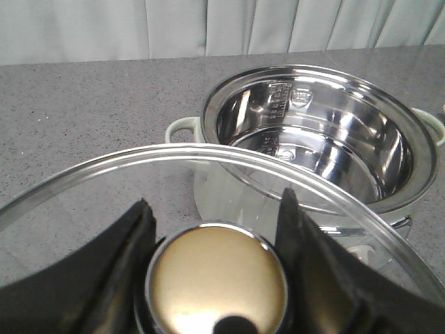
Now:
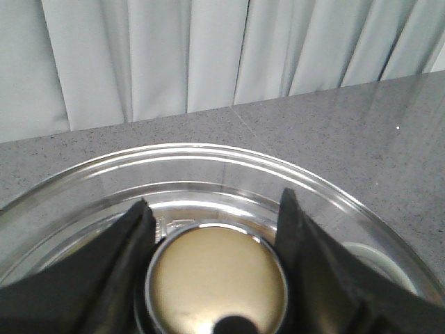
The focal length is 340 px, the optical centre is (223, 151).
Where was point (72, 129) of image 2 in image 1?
[207, 52]
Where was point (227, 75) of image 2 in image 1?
[326, 22]
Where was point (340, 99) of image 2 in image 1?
[421, 55]
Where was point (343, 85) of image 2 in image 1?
[426, 44]
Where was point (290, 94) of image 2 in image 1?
[377, 46]
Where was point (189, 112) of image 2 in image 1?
[290, 51]
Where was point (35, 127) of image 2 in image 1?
[184, 47]
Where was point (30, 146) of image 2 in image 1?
[181, 60]
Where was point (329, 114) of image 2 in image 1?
[409, 64]
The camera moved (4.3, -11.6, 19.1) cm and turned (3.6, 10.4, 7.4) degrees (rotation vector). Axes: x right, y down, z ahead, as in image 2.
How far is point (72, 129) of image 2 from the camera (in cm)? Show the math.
Match in image 1: (207, 52)
Lens distortion: small
With the camera's turn undone = (207, 52) rotated by (-3.6, -10.4, -7.4) degrees = (133, 79)
Disparity in x = 133 - 72 = 61 px
Pixels from centre = 133 - 223 = -90 px
Depth = (focal length × move right - pixels from centre × move ahead) / disparity = (340 × 4.3 - (-90) × 19.1) / 61 = (1462 - (-1719)) / 61 = 3181 / 61 = 52.1 cm
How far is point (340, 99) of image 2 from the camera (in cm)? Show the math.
Match in image 1: (421, 55)
Lens distortion: small
With the camera's turn undone = (421, 55) rotated by (-3.6, -10.4, -7.4) degrees = (332, 66)
Disparity in y = 66 - 99 = -33 px
Pixels from centre = 66 - 151 = -85 px
Depth = (focal length × move down - pixels from centre × move ahead) / disparity = (340 × (-11.6) - (-85) × 19.1) / (-33) = (-3944 - (-1623.5)) / (-33) = -2320.5 / (-33) = 70.3 cm
